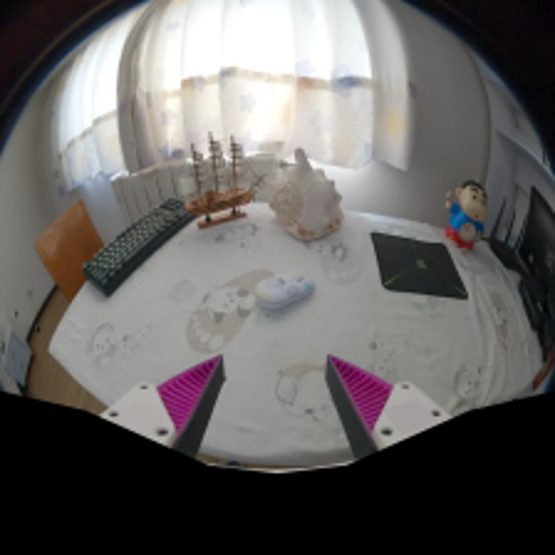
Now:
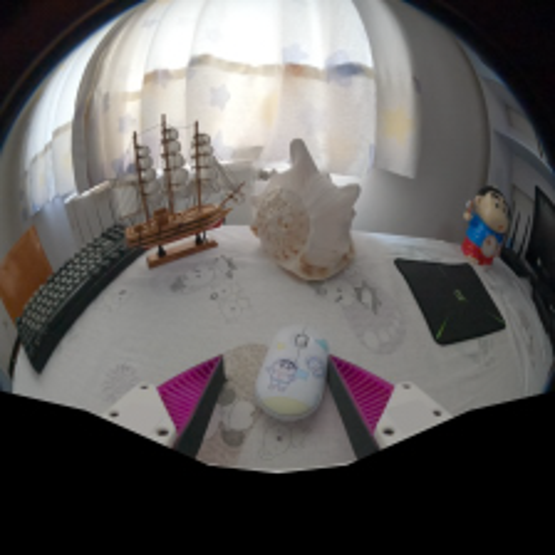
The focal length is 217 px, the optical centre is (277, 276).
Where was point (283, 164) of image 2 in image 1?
hidden
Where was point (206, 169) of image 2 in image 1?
[240, 166]
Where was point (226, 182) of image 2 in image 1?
[253, 173]
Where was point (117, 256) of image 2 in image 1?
[176, 220]
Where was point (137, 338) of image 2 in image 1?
[194, 266]
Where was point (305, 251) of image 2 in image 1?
[301, 221]
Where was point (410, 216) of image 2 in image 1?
[409, 202]
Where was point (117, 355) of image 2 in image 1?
[180, 276]
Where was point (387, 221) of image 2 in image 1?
[388, 205]
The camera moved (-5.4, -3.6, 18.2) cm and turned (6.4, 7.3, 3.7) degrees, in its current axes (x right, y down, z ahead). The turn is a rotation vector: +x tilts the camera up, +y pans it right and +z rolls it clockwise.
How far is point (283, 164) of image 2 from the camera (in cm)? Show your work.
Match in image 1: hidden, so can't triangulate
Estimated depth ≈ 53.5 cm
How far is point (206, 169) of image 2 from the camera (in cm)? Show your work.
Match in image 1: (240, 166)
Lens distortion: too large to triangulate
Estimated depth ≈ 29.3 cm
